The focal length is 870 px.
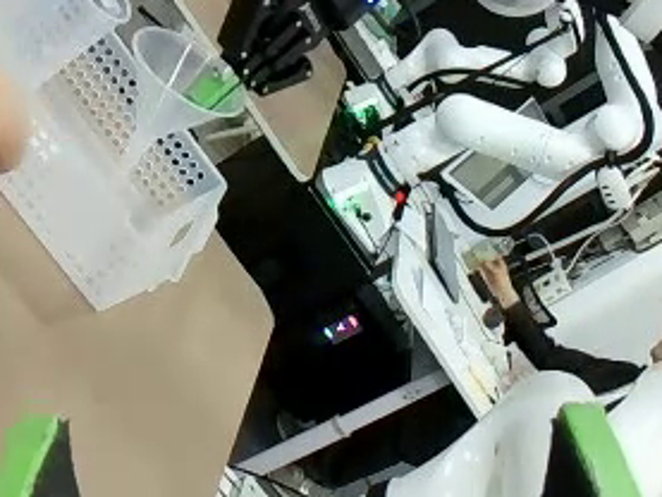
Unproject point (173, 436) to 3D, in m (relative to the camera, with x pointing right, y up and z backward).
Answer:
(-0.121, -0.145, -0.649)

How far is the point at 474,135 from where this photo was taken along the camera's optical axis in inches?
68.91

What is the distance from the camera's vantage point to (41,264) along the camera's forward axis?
0.611 metres

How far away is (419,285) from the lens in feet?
6.692

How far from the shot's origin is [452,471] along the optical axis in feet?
2.636

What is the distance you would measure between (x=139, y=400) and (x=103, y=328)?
0.061 m

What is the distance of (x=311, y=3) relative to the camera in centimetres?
65.1

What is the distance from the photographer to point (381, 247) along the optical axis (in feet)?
6.404

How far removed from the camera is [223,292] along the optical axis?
2.823 ft

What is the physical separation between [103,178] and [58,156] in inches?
2.55

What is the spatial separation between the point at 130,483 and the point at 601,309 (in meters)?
4.075

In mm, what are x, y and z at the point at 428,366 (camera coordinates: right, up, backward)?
(241, -293, -2115)

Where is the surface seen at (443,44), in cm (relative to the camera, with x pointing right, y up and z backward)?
(34.1, 61.5, -255.1)

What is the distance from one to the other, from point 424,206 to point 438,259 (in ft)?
0.613

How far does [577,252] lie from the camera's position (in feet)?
15.254

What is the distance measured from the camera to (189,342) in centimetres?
74.6
